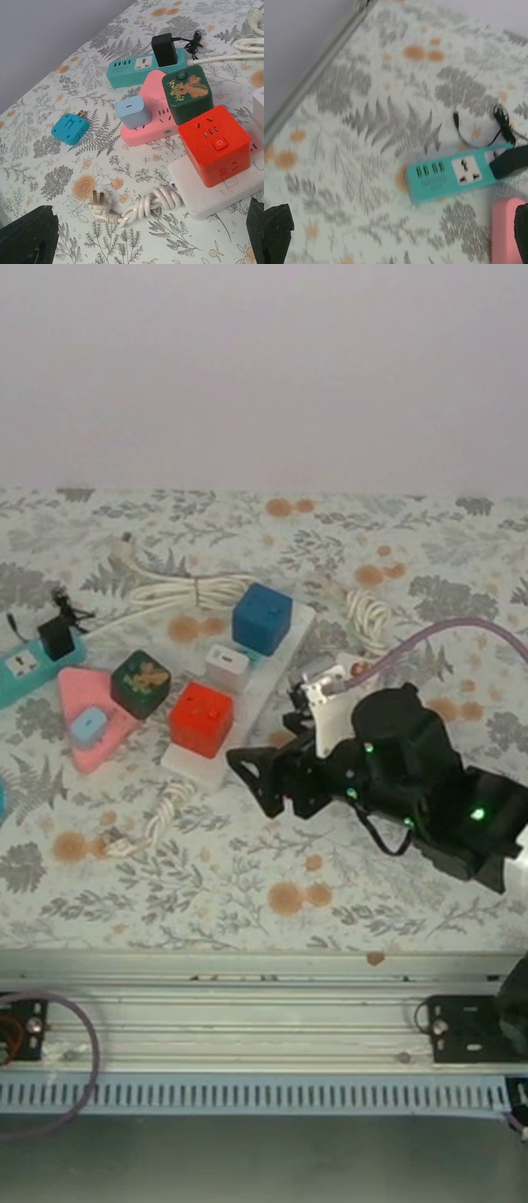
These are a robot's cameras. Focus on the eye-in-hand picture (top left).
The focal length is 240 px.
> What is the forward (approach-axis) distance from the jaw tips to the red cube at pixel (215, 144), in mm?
About 143 mm.
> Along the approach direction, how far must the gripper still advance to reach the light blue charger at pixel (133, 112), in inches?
About 9.4 in.
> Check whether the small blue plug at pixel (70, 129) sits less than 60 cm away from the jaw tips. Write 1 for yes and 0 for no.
1
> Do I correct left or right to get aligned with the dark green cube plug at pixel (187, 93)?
Right.
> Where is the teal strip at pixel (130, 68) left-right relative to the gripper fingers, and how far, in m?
0.056 m to the left.
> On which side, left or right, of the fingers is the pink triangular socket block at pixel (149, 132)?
Left.
